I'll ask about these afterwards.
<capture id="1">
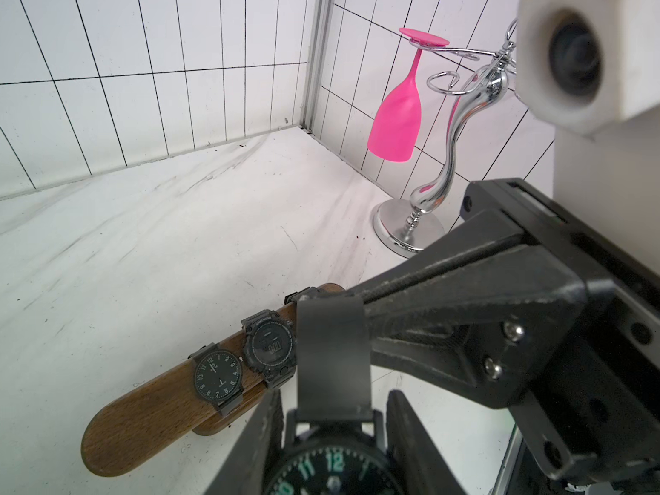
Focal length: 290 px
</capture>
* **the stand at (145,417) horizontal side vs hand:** Left
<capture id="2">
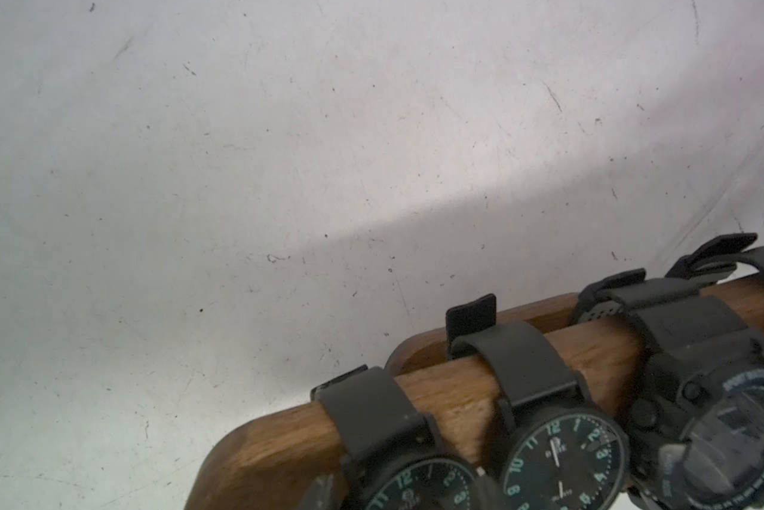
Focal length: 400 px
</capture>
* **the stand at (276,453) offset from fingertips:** 0.028 m to the left, then 0.007 m up, then 0.005 m forward
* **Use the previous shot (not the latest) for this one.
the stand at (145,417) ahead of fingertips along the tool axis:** 0.075 m
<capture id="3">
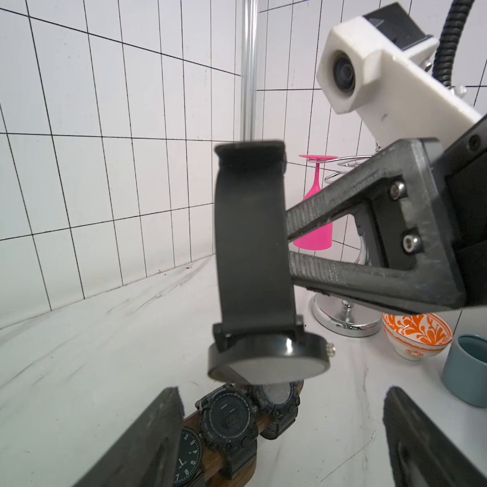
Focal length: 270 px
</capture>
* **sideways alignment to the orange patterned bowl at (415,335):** 0.234 m to the right
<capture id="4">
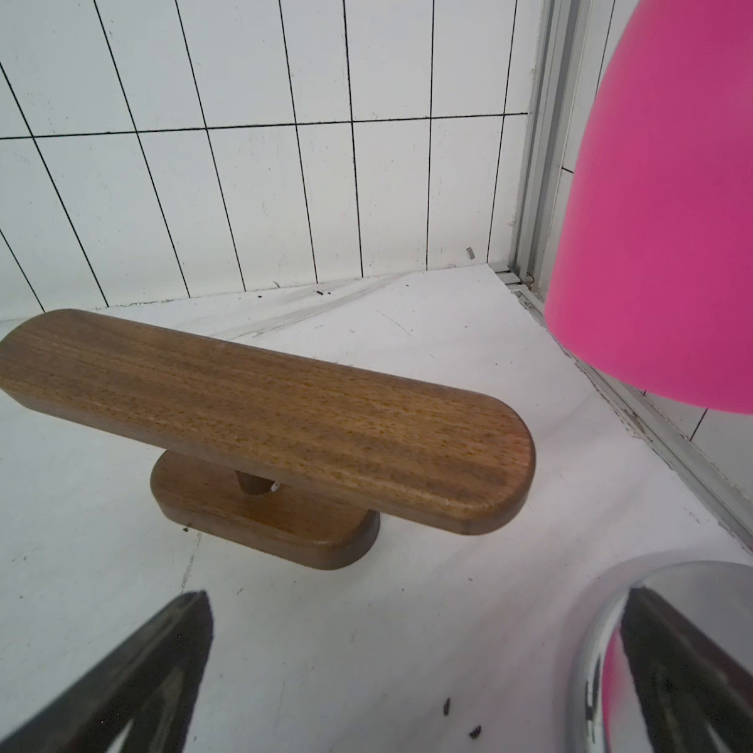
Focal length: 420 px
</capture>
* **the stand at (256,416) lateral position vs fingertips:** 0.064 m to the left
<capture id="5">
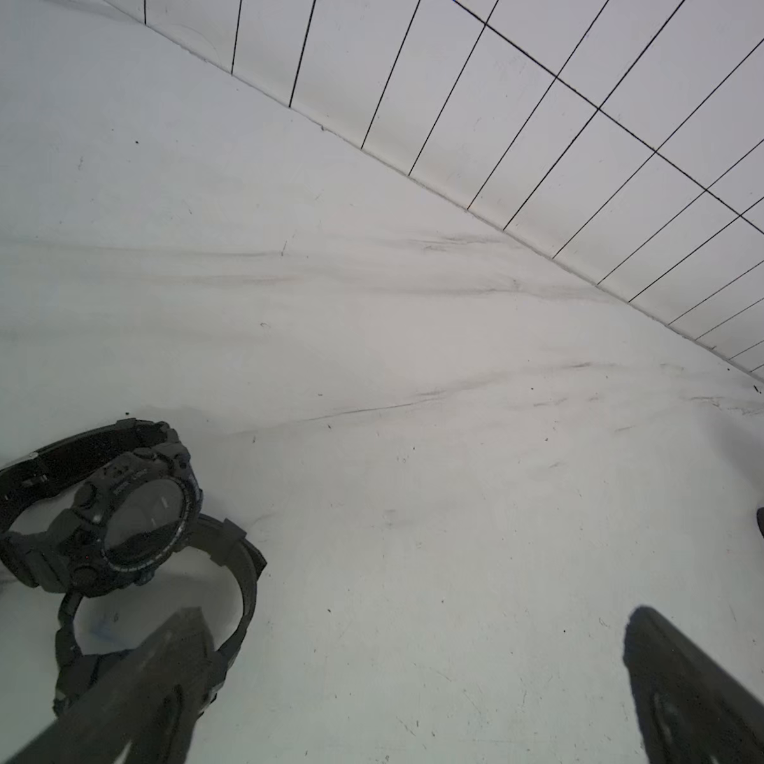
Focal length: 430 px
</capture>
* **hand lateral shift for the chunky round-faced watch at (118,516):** 0.107 m to the left
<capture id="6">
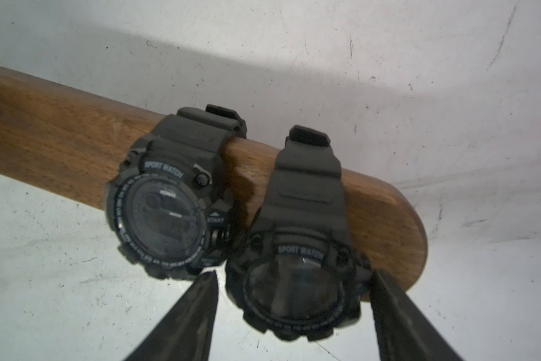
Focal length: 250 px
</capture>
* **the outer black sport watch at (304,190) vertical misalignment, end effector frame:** 0.032 m up
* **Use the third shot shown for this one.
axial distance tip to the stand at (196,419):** 0.090 m
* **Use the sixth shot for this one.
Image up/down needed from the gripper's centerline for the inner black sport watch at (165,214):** Up
